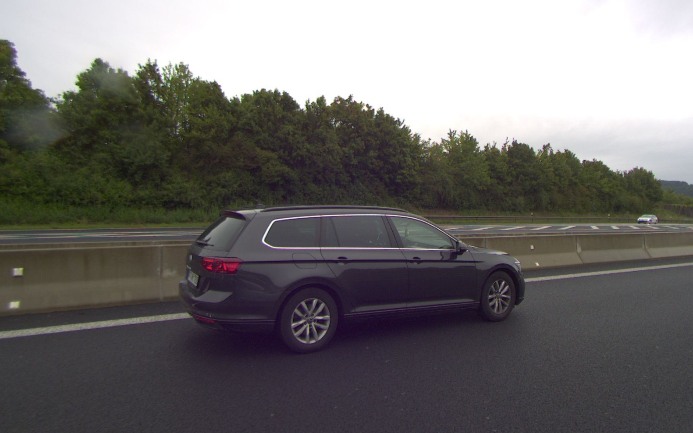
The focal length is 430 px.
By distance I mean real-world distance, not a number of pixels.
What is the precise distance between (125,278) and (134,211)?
89.0ft

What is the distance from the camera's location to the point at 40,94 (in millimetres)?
36112

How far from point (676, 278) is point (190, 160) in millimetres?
35751

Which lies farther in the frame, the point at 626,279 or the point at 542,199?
the point at 542,199

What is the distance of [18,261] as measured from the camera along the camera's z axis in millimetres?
5769

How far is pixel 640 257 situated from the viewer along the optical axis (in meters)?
12.9

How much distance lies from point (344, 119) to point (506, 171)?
29.0 m

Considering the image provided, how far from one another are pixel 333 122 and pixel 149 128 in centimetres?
1923

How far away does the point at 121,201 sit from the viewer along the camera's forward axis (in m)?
31.3

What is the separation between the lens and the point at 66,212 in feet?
92.8

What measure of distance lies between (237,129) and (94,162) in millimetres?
12065

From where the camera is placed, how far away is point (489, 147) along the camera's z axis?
62.8m

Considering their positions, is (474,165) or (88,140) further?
(474,165)

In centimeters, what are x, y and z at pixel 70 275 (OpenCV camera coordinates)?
(-387, 80, 605)

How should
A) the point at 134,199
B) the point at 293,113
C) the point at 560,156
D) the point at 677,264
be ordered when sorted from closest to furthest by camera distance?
the point at 677,264
the point at 134,199
the point at 293,113
the point at 560,156

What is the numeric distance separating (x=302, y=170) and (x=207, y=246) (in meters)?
38.2

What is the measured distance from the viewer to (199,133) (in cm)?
3497

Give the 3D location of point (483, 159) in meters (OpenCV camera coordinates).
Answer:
(18.07, -7.25, 56.87)

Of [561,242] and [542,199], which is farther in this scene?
[542,199]

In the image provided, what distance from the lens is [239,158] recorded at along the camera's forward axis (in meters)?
36.1

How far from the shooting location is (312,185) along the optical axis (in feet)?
136

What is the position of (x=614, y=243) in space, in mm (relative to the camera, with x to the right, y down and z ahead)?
(7959, 781, 12881)

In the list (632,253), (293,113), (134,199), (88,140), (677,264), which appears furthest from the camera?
(293,113)
